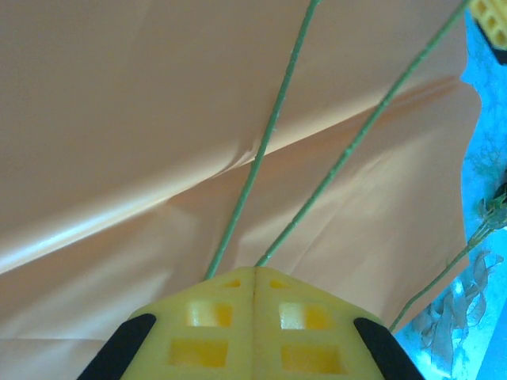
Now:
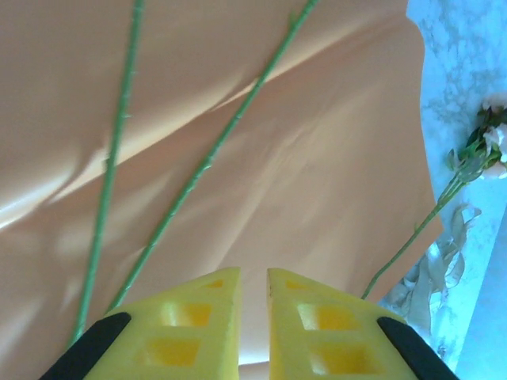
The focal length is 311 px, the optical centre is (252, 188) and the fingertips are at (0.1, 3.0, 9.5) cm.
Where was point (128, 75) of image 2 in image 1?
[280, 97]
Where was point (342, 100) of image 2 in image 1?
[404, 142]
